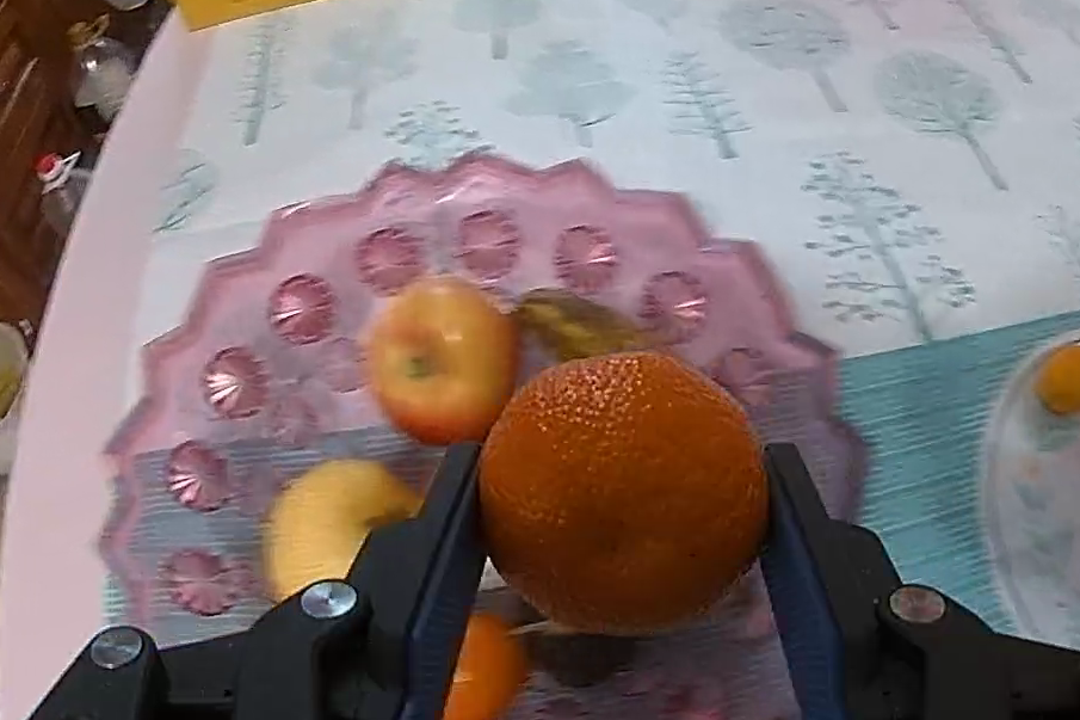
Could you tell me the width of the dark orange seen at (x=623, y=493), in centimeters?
4.1 centimeters.
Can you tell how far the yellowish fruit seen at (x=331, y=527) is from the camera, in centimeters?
21.8 centimeters.
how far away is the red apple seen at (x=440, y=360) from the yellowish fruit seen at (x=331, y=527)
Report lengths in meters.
0.072 meters.
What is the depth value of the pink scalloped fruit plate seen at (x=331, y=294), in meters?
0.298 meters.
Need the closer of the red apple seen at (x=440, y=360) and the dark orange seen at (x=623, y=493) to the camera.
The dark orange.
